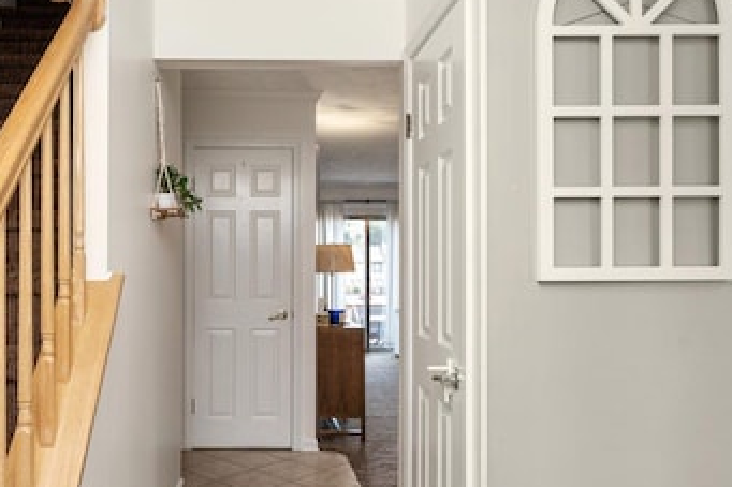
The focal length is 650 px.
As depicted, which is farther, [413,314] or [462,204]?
[413,314]

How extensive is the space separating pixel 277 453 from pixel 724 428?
289 cm

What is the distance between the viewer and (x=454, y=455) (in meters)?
1.89

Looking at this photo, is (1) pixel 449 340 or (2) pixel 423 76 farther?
(2) pixel 423 76

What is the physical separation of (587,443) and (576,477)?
0.29 feet

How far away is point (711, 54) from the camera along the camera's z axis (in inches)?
69.9

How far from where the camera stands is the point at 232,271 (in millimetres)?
4260

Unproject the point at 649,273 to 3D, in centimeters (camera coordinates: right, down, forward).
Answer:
(68, 8, 173)

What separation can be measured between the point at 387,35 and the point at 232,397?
8.64 feet

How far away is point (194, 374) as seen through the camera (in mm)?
4164

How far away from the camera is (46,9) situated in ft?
10.2

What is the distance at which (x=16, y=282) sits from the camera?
1.75 m

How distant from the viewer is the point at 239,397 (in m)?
4.22

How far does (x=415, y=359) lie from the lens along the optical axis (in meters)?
2.41

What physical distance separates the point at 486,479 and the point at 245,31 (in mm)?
1801

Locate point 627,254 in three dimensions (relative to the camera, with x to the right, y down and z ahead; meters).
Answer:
(0.63, 0.03, 1.74)

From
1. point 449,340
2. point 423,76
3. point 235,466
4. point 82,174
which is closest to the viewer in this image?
point 82,174

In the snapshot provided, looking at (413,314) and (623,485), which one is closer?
(623,485)

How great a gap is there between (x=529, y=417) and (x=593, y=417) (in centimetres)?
16

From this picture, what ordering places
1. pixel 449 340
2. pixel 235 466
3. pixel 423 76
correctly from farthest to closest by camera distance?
pixel 235 466, pixel 423 76, pixel 449 340

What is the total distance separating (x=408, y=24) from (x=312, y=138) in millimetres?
1964

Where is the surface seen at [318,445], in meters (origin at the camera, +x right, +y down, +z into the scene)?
(-0.34, 1.36, 4.36)

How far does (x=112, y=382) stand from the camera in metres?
1.64
